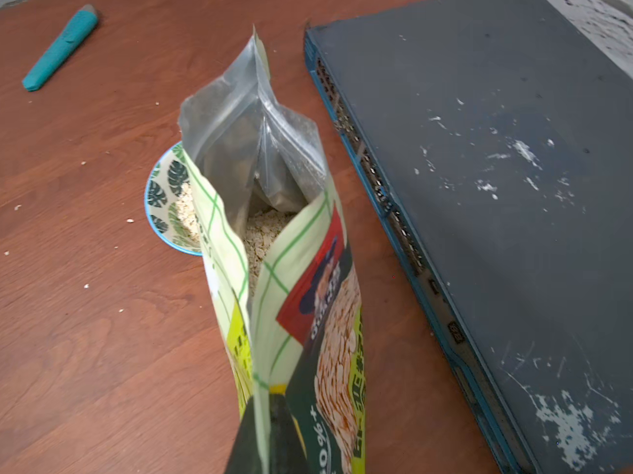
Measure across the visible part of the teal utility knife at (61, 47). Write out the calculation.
True size ≈ 15.1 cm
Endpoints: (26, 89), (95, 9)
Size in pixels = √((95 − 26)² + (89 − 9)²) = 106 px
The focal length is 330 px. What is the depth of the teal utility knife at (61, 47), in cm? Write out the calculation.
Depth = focal length × true size ÷ size in pixels = 330 × 15.1 ÷ 106 = 47.0 cm
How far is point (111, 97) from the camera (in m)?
0.42
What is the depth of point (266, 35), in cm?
46.1
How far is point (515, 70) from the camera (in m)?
0.35
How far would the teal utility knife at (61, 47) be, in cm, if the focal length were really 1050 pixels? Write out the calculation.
Depth = focal length × true size ÷ size in pixels = 1050 × 15.1 ÷ 106 = 149.6 cm
